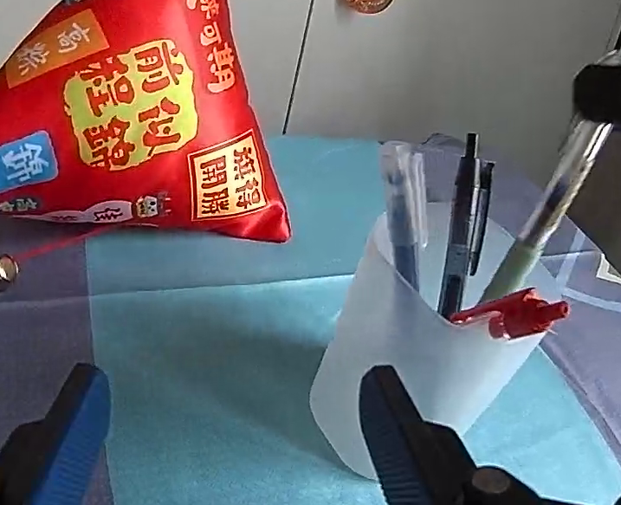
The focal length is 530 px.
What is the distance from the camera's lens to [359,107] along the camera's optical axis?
686mm

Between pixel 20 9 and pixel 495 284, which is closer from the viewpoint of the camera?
pixel 495 284

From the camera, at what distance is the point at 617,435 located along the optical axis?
0.260 m

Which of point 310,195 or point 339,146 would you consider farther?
point 339,146

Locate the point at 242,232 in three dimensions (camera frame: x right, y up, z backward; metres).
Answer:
(-0.040, 0.012, -0.309)

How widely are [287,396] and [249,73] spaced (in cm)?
47.0

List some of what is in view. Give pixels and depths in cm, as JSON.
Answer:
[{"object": "counter", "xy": [205, 343], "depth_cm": 24.6}]

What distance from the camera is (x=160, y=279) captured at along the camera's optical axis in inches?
10.62

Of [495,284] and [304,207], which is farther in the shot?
[304,207]

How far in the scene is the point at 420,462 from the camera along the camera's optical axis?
83 mm

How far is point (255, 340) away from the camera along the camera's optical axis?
25.6 centimetres

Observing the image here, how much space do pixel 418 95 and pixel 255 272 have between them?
0.499 metres

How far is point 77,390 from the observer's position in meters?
0.100

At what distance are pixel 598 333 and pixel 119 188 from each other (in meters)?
0.318

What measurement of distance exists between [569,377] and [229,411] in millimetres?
205

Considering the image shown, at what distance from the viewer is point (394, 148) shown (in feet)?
0.479

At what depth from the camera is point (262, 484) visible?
0.647ft

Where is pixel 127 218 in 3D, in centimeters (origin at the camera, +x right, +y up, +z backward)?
(-9.6, 1.8, -26.7)
